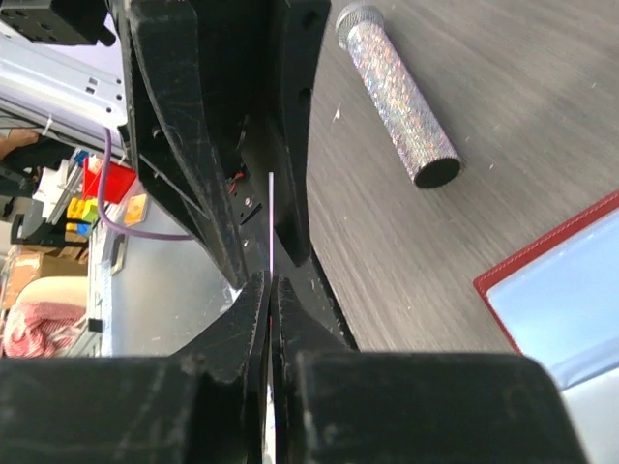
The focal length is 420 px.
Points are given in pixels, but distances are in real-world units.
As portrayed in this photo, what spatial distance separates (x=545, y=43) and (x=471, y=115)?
2.72 inches

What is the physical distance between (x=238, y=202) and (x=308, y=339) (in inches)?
18.43

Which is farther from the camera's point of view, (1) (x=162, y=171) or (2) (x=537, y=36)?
(2) (x=537, y=36)

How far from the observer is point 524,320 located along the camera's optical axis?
0.269 m

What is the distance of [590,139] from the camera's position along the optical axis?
0.283 meters

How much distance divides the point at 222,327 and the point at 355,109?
397mm

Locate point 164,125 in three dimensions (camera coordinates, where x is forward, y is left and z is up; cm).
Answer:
(15.5, 5.5, 4.1)

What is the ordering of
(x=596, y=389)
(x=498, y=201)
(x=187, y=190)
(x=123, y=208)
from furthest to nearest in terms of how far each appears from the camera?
(x=123, y=208) > (x=498, y=201) > (x=596, y=389) > (x=187, y=190)

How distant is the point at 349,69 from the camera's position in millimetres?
478

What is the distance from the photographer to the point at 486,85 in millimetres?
348

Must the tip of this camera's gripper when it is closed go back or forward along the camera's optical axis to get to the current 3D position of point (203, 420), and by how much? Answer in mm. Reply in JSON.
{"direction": "back", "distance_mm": 110}

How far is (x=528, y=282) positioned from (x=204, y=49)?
236mm

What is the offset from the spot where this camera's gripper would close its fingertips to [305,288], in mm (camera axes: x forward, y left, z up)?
(279, -9, -40)

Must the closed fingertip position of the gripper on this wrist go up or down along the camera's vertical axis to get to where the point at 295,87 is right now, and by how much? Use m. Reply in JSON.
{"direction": "up", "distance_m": 0.079}

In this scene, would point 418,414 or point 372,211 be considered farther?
point 372,211

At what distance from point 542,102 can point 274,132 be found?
0.225m

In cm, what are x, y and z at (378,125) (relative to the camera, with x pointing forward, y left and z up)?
(42.2, -6.8, 10.6)

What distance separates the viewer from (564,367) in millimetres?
248

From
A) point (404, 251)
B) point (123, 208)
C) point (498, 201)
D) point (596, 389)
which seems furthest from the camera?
point (123, 208)

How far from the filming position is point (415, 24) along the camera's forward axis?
424mm

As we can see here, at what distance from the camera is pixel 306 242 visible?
0.204 m

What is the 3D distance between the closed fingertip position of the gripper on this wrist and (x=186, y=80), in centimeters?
8.0

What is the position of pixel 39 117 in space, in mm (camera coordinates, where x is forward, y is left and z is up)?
(704, 480, 204)

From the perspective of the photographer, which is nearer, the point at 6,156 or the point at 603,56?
the point at 603,56

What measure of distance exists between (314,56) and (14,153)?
1.487 meters

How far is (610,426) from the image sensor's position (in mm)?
223

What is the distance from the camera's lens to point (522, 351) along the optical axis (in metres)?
0.264
